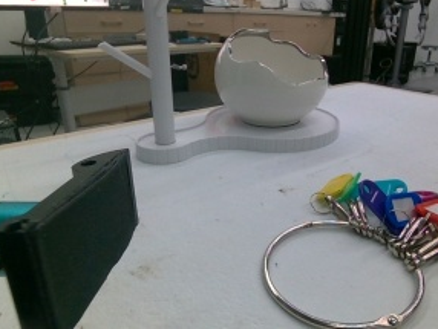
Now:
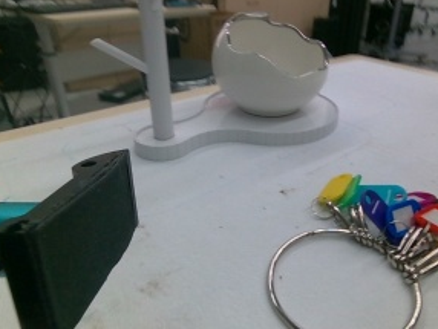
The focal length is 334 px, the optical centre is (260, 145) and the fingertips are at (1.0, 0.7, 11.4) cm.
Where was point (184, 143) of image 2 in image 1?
[185, 147]
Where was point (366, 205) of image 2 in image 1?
[365, 195]
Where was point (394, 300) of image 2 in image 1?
[395, 286]
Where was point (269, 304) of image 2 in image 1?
[263, 288]
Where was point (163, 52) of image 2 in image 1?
[166, 57]
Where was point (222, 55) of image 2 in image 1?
[224, 68]
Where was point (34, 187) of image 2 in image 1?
[34, 185]
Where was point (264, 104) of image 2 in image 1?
[265, 114]
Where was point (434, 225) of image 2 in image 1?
[435, 214]
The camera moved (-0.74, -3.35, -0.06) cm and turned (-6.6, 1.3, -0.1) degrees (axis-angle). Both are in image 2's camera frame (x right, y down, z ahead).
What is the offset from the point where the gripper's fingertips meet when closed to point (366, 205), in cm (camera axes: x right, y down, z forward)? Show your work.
Same point in image 1: (365, 195)
Lens distortion: small
With the camera's turn undone = (365, 195) rotated by (6.6, -1.3, 0.1) degrees = (356, 156)
Disparity in y = 156 - 205 = -49 px
Pixels from centre = 156 - 145 = 11 px
Depth = (focal length * move down - pixels from centre * move ahead) / disparity = (334 * (-3.35) - 11 * (-0.06)) / (-49) = (-1118.9 - (-0.66)) / (-49) = -1118.24 / (-49) = 22.8 cm
Right of the camera = (x - centre x) * depth / focal length = (366 - 260) * 22.8 / 334 = 7.2 cm
Down from the camera = (y - centre y) * depth / focal length = (205 - 145) * 22.8 / 334 = 4.1 cm
Offset = (right, down, depth) - fingertips = (7.2, 4.1, 22.8) - (1.0, 0.7, 11.4) = (6.2, 3.4, 11.4) cm
Between the fingers? no
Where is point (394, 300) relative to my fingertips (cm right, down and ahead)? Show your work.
Same point in image 1: (395, 286)
Lens distortion: small
With the camera's turn undone = (395, 286) rotated by (6.6, -1.3, 0.1) degrees = (381, 242)
Disparity in y = 242 - 300 = -58 px
Pixels from centre = 242 - 145 = 97 px
Depth = (focal length * move down - pixels from centre * move ahead) / disparity = (334 * (-3.35) - 97 * (-0.06)) / (-58) = (-1118.9 - (-5.82)) / (-58) = -1113.08 / (-58) = 19.2 cm
Right of the camera = (x - centre x) * depth / focal length = (394 - 260) * 19.2 / 334 = 7.7 cm
Down from the camera = (y - centre y) * depth / focal length = (300 - 145) * 19.2 / 334 = 8.9 cm
Offset = (right, down, depth) - fingertips = (7.7, 8.9, 19.2) - (1.0, 0.7, 11.4) = (6.7, 8.2, 7.8) cm
Between the fingers? no
